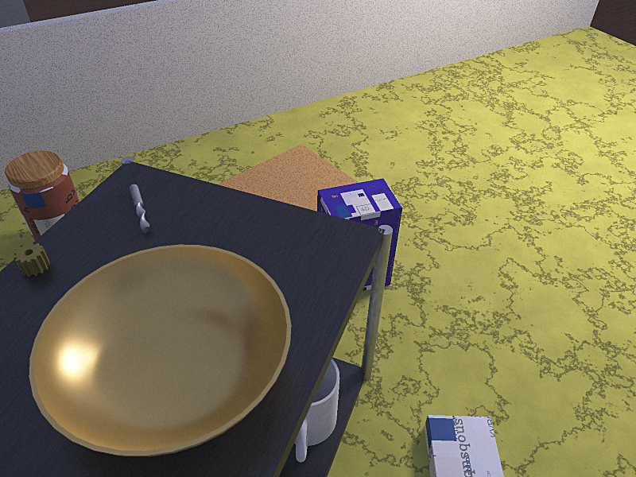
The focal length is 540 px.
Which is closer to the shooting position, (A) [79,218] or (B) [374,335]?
(A) [79,218]

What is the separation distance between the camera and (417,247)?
866 millimetres

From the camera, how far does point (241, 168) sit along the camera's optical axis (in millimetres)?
1017

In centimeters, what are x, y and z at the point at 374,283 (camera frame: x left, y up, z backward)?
(-5.9, -4.7, -56.0)

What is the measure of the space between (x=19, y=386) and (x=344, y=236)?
291mm

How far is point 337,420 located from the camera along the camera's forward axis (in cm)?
62.7

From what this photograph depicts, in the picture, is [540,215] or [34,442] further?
[540,215]

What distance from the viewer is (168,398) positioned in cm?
37.7

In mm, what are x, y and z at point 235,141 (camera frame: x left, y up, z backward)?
(167, 197, -1084)

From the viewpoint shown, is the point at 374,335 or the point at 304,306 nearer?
the point at 304,306

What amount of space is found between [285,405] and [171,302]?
0.420 feet

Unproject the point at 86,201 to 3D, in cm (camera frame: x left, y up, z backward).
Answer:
(23.4, 3.7, -53.9)

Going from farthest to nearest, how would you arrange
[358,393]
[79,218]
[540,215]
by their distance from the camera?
[540,215], [358,393], [79,218]

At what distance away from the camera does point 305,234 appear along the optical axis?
508mm

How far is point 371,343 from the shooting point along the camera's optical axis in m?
0.631

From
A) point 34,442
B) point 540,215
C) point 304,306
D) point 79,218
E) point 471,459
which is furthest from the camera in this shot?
point 540,215

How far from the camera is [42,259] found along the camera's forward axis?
1.517ft

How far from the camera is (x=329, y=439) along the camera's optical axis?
61.1cm

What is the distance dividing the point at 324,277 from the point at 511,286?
44.5 cm

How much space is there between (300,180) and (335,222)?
0.374 meters

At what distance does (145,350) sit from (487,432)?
0.404 metres

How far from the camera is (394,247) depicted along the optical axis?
75.0cm

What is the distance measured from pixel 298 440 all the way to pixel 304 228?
213 millimetres
